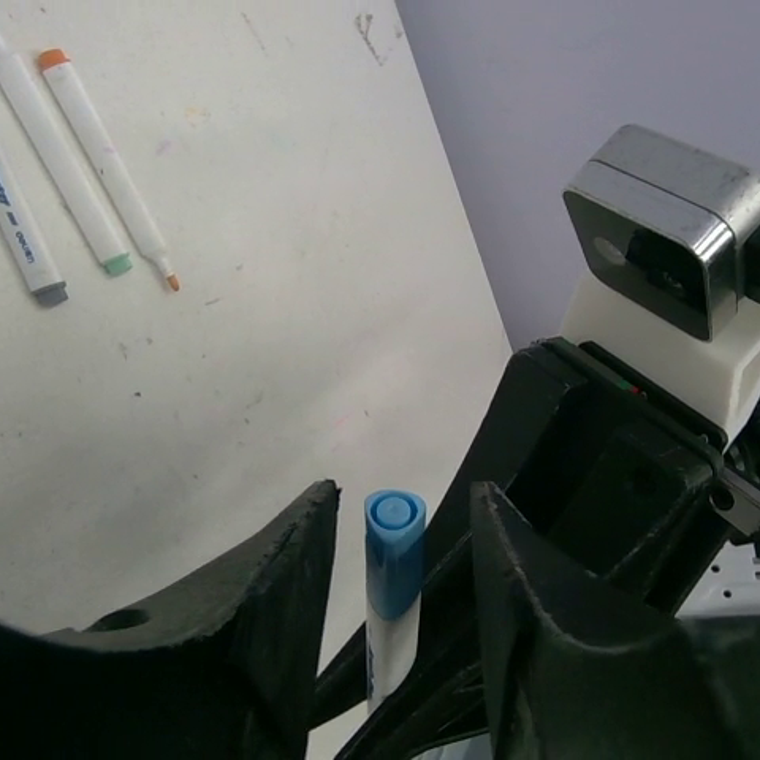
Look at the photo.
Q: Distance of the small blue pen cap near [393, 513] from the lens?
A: Approx. 13 centimetres.
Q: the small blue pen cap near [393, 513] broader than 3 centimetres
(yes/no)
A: No.
